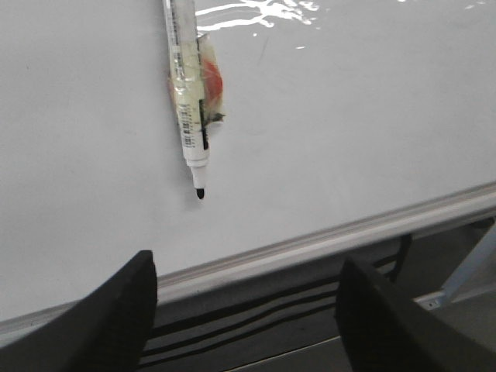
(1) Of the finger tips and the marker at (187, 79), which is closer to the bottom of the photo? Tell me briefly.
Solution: The finger tips are nearer the bottom of the photo than the marker at (187, 79).
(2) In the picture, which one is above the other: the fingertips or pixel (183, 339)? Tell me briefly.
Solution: In the picture, the fingertips are above pixel (183, 339).
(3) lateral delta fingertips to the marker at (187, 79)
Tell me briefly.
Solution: Roughly 3.1cm to the left for the marker at (187, 79).
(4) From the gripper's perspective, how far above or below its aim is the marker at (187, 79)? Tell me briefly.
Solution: About 4.6cm up.
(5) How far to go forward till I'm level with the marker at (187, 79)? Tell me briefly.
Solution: Around 11.4cm to go.
